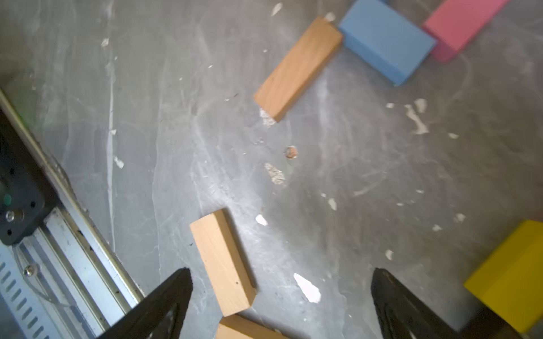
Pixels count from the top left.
To get my fingers lined up with the loose tan block seen at [223, 263], which way and how far do I move sideways? Tell me briefly.
Answer:
Should be 4.3 cm to the left.
What lateral offset separates the metal rail seen at [73, 264] from the gripper's fingertips? Tell me briefly.
Answer:
Around 19.9 cm to the left.
